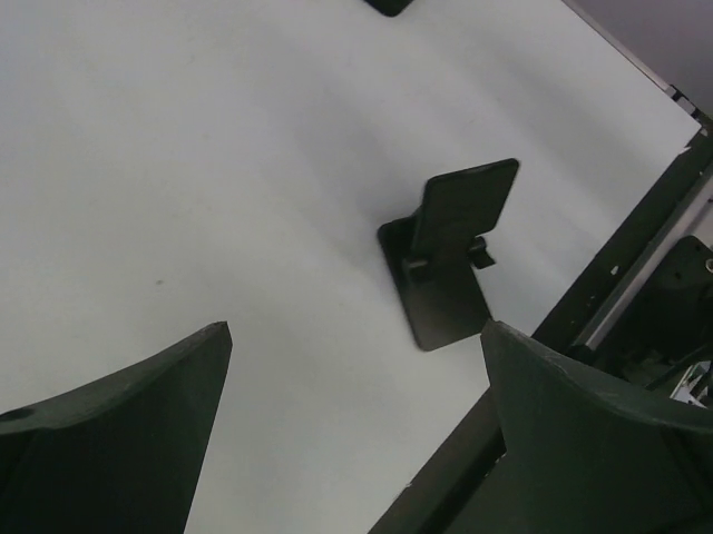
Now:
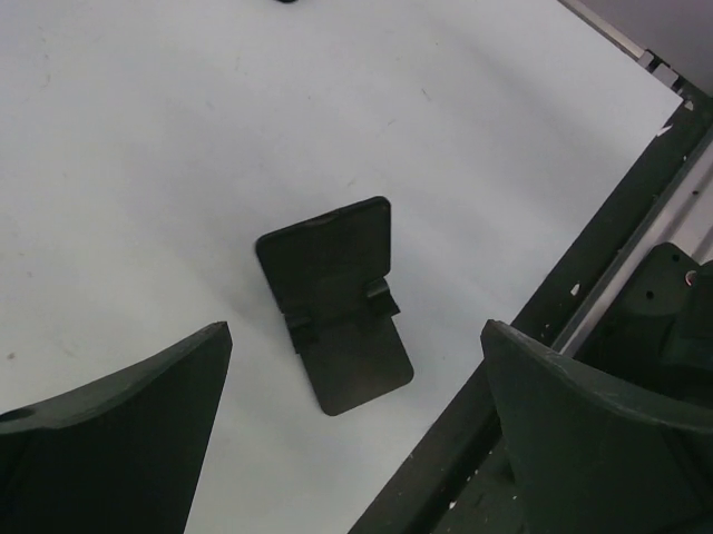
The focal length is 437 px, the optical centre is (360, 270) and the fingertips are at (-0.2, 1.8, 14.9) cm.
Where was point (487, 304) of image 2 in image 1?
[549, 272]
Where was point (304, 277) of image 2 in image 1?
[441, 219]
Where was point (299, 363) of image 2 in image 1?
[400, 304]
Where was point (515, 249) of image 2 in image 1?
[570, 231]
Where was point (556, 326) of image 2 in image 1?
[599, 298]
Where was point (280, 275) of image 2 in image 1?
[428, 214]
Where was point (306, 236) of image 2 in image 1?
[459, 183]
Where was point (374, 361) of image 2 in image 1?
[464, 307]
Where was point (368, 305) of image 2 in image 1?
[468, 257]
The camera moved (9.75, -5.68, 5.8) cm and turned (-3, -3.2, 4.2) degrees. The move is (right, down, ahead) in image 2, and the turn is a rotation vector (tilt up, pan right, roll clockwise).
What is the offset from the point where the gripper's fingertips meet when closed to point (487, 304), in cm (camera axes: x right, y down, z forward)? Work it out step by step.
Same point in image 1: (549, 272)
Lens distortion: small
Without the rotation = (549, 272) rotated by (3, 3.2, -4.2) degrees = (578, 234)
Shift in x = 578 − 487 = 91 px
Pixels from centre = 578 − 360 = 218 px
Depth = (focal length × move right − pixels from centre × move ahead) ÷ shift = (437 × 9.75 − 218 × 5.8) ÷ 91 = (4260.75 − 1264.4) ÷ 91 = 2996.35 ÷ 91 = 32.9 cm
Right of the camera = (x − centre x) × depth ÷ focal length = (487 − 360) × 32.9 ÷ 437 = 9.6 cm
Down from the camera = (y − centre y) × depth ÷ focal length = (304 − 270) × 32.9 ÷ 437 = 2.6 cm
From the fingertips = (right, down, depth) − fingertips = (9.6, 2.6, 32.9) − (-0.2, 1.8, 14.9) = (9.8, 0.8, 18.0) cm
Between the fingers? no
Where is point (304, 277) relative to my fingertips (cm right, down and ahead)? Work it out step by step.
Same point in image 1: (441, 219)
Lens distortion: small
Without the rotation = (441, 219) rotated by (3, 3.2, -4.2) degrees = (462, 188)
Shift in x = 462 − 304 = 158 px
Pixels from centre = 462 − 360 = 102 px
Depth = (focal length × move right − pixels from centre × move ahead) ÷ shift = (437 × 9.75 − 102 × 5.8) ÷ 158 = (4260.75 − 591.6) ÷ 158 = 3669.15 ÷ 158 = 23.2 cm
Right of the camera = (x − centre x) × depth ÷ focal length = (304 − 360) × 23.2 ÷ 437 = -3.0 cm
Down from the camera = (y − centre y) × depth ÷ focal length = (277 − 270) × 23.2 ÷ 437 = 0.4 cm
From the fingertips = (right, down, depth) − fingertips = (-3.0, 0.4, 23.2) − (-0.2, 1.8, 14.9) = (-2.8, -1.4, 8.3) cm
Between the fingers? no
